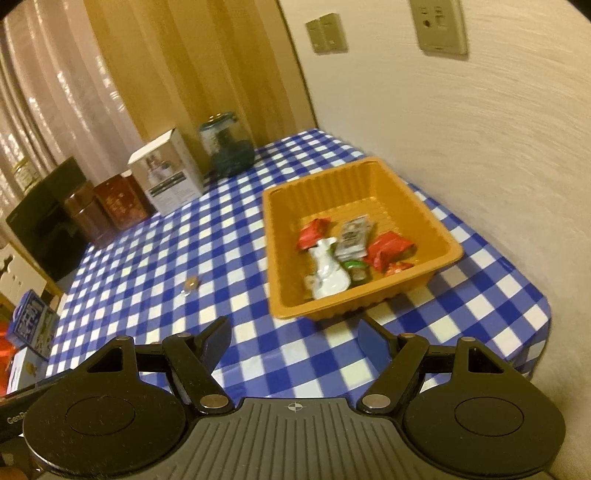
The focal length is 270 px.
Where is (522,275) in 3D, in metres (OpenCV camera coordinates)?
(0.297, 0.027, 0.265)

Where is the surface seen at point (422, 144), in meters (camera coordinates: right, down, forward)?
(0.209, -0.177, 0.384)

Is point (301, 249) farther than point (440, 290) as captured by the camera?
Yes

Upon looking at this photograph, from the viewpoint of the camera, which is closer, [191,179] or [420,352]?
[420,352]

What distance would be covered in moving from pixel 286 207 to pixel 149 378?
1.144 feet

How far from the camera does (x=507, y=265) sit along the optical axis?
0.931 feet

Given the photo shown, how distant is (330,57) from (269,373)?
0.624 metres

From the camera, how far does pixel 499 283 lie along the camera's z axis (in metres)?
0.274

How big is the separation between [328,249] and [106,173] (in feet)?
5.428

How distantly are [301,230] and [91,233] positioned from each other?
0.639 m

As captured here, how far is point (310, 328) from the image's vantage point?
0.326 metres

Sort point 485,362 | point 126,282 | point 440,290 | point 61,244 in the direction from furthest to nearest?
point 61,244, point 126,282, point 440,290, point 485,362

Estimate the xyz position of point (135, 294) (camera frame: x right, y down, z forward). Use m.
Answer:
(-0.315, 0.081, 0.490)

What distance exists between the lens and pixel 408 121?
1.272 ft

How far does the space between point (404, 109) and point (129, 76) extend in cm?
69.8

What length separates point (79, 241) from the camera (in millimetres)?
840

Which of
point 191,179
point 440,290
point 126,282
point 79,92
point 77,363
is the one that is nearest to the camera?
point 440,290

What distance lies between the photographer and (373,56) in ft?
1.212

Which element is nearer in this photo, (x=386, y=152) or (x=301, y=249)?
(x=301, y=249)

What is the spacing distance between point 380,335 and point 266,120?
0.797 m

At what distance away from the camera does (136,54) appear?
1.689 ft

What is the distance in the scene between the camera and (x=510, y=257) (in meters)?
0.288

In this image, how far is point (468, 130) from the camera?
27.3 cm
